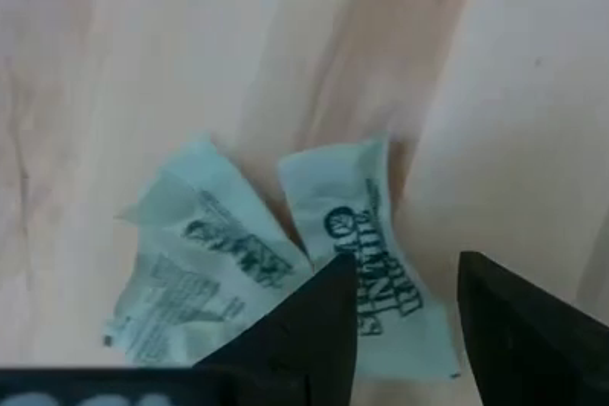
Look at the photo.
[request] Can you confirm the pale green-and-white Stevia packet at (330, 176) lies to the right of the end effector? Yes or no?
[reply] no
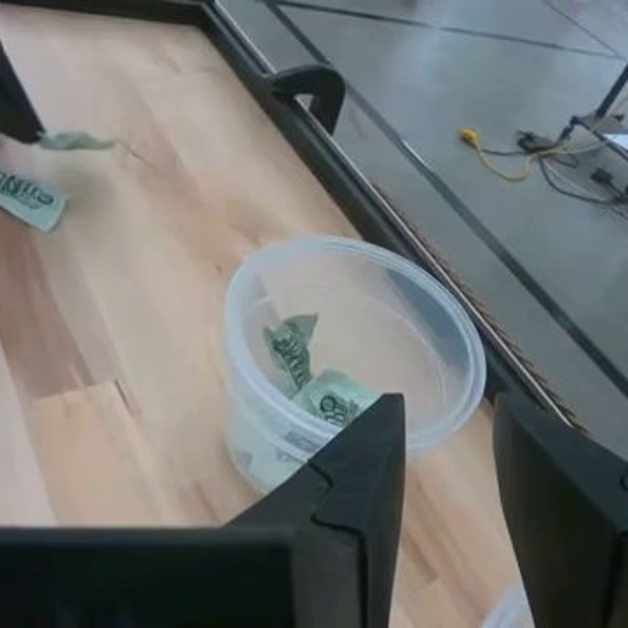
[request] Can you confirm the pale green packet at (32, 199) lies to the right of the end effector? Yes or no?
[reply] no
